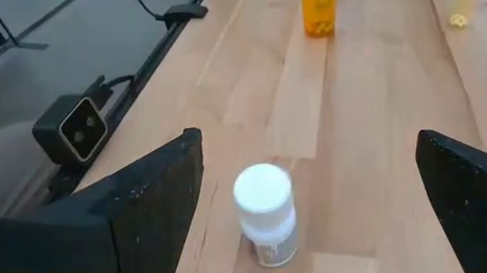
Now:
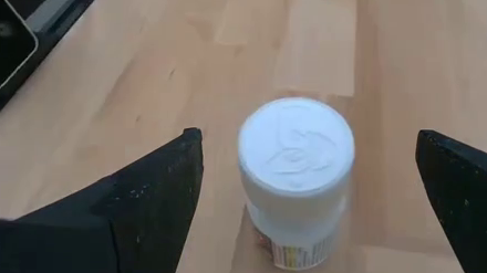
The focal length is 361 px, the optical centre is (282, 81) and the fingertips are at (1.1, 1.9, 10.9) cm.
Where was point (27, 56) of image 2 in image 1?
[101, 138]
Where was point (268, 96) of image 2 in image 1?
[259, 160]
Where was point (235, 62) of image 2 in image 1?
[238, 136]
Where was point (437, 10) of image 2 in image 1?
[379, 93]
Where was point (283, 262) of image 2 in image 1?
[263, 259]
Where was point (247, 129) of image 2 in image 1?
[238, 181]
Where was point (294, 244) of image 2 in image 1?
[266, 244]
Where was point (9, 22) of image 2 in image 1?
[93, 116]
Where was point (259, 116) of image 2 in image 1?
[244, 174]
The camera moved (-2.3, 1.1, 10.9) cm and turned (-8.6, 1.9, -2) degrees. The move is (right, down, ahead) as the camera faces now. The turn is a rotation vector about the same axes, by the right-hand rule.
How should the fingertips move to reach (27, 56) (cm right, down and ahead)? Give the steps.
In image 1: (101, 138)
Lens distortion: small
With the camera's turn undone = (101, 138) rotated by (8.6, -1.9, 2) degrees = (87, 77)
Parallax in x = 87 − 27 = 60 px
Pixels from centre = 87 − 282 = -195 px
Depth = (focal length × move right − pixels from centre × move ahead) / parallax = (361 × (-2.3) − (-195) × 10.9) / 60 = (-830.3 − (-2125.5)) / 60 = 1295.2 / 60 = 21.6 cm
Right of the camera ≈ -15.5 cm
Down from the camera ≈ -1.5 cm
From the fingertips = (right, down, depth) − fingertips = (-15.5, -1.5, 21.6) − (1.1, 1.9, 10.9) = (-16.6, -3.4, 10.7) cm
Would the fingertips close on that exact spot? no
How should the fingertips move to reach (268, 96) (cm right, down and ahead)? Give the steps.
In image 1: (259, 160)
Lens distortion: small
With the camera's turn undone = (259, 160) rotated by (8.6, -1.9, 2) degrees = (246, 104)
Parallax in x = 246 − 268 = -22 px
Pixels from centre = 246 − 282 = -36 px
Depth = (focal length × move right − pixels from centre × move ahead) / parallax = (361 × (-2.3) − (-36) × 10.9) / (-22) = (-830.3 − (-392.4)) / (-22) = -437.9 / (-22) = 19.9 cm
Right of the camera = (x − centre x) × depth / focal length = (268 − 282) × 19.9 / 361 = -0.8 cm
Down from the camera = (y − centre y) × depth / focal length = (96 − 81) × 19.9 / 361 = 0.8 cm
From the fingertips = (right, down, depth) − fingertips = (-0.8, 0.8, 19.9) − (1.1, 1.9, 10.9) = (-1.9, -1.1, 9.0) cm
Would the fingertips close on that exact spot? no
